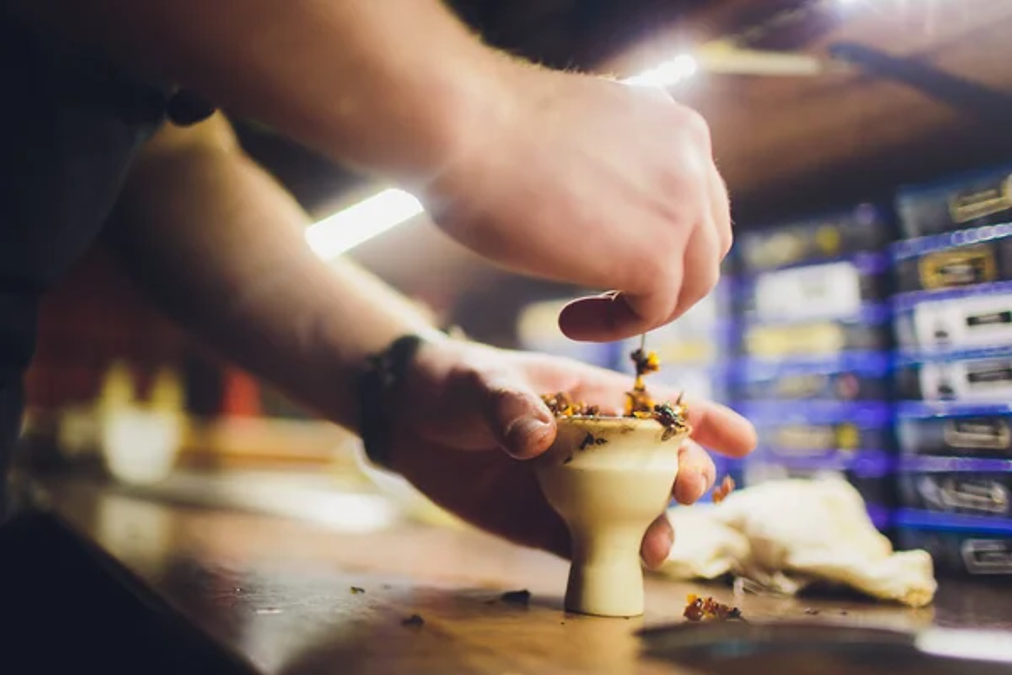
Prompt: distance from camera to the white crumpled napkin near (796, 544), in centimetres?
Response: 86.1 centimetres

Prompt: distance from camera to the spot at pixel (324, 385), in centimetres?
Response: 85.2 centimetres

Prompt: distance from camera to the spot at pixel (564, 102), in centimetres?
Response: 61.0 centimetres

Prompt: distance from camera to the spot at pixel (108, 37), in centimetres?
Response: 56.2 centimetres

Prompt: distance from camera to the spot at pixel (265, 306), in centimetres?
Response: 85.0 centimetres

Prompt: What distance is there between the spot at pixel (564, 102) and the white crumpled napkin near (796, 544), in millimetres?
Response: 368 millimetres

